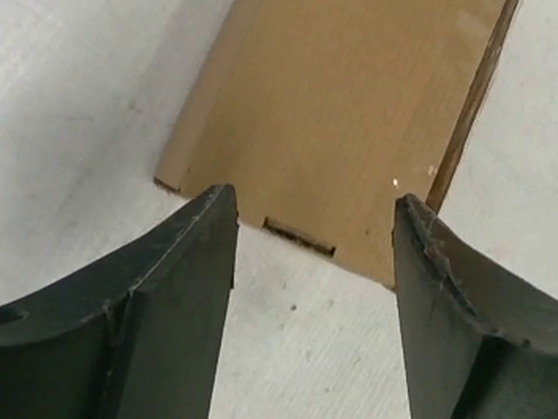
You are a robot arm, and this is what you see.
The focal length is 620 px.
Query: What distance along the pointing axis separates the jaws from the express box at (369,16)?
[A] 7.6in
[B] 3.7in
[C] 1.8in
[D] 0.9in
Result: B
